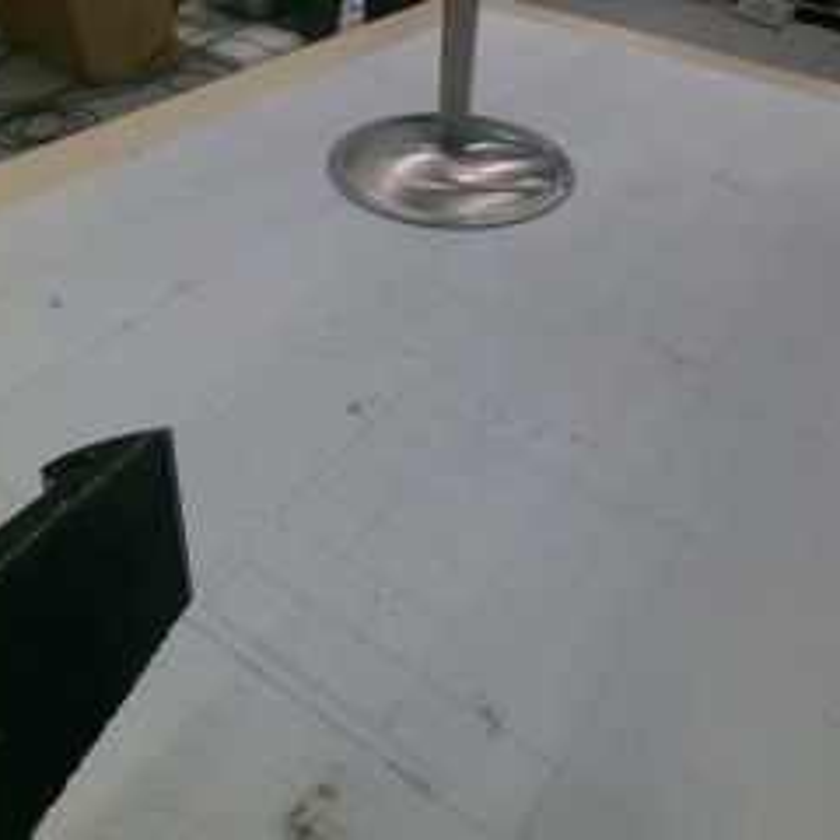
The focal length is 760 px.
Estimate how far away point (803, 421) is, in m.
0.324
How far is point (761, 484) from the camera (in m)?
0.296
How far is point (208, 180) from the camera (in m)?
0.438
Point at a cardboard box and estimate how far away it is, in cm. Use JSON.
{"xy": [103, 40], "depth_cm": 194.8}
